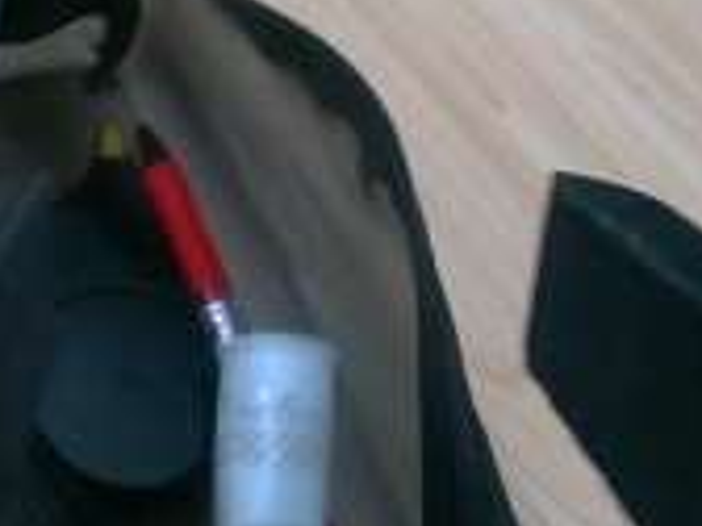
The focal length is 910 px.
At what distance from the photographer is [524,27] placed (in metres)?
0.320

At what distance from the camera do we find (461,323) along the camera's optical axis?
0.250 meters

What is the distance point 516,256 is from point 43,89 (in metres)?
0.141

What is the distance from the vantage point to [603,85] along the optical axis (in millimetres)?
315

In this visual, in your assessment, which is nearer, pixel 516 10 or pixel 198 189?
pixel 198 189

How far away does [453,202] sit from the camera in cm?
27.0

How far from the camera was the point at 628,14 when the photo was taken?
34.0 centimetres

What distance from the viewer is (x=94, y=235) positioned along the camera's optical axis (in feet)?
0.719

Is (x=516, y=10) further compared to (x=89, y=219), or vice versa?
(x=516, y=10)

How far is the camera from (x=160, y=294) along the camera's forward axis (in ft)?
0.706

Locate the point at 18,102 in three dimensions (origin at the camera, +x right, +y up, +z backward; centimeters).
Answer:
(-9.2, 4.4, -23.9)

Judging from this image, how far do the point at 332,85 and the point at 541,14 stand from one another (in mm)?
176

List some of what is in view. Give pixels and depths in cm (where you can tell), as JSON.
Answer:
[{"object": "red pen", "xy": [190, 235], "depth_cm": 21.6}, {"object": "white tube", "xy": [269, 503]}]

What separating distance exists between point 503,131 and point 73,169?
134 mm

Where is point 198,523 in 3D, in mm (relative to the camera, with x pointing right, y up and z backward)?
(-34, -57, -199)

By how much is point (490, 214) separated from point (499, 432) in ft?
0.216

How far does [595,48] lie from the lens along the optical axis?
1.065 feet
